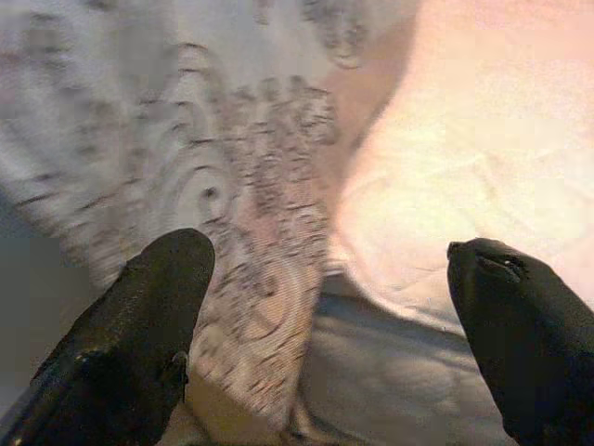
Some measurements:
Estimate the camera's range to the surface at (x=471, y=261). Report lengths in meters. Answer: 0.090
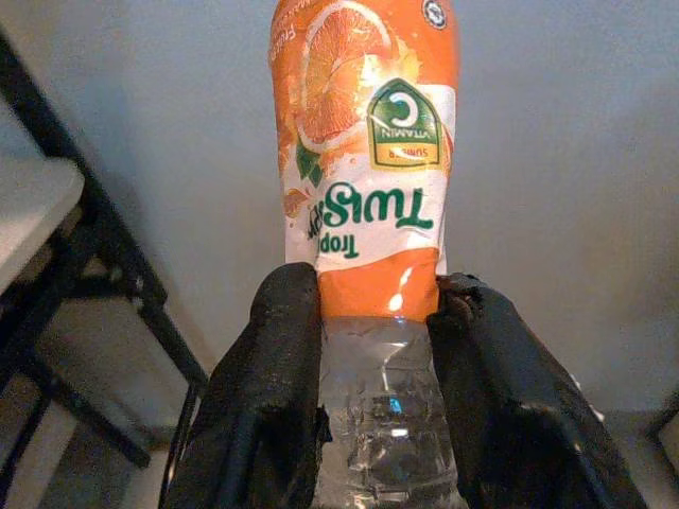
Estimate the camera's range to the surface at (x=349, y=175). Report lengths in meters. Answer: 0.085
